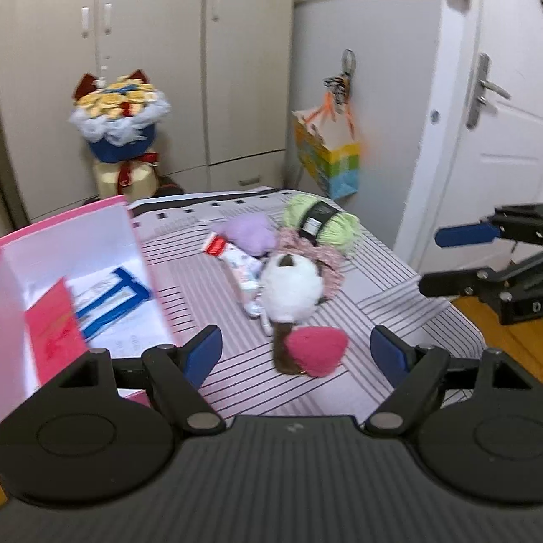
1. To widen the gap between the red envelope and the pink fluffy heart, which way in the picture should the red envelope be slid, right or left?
Left
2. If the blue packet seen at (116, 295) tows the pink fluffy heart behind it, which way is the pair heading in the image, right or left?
Left
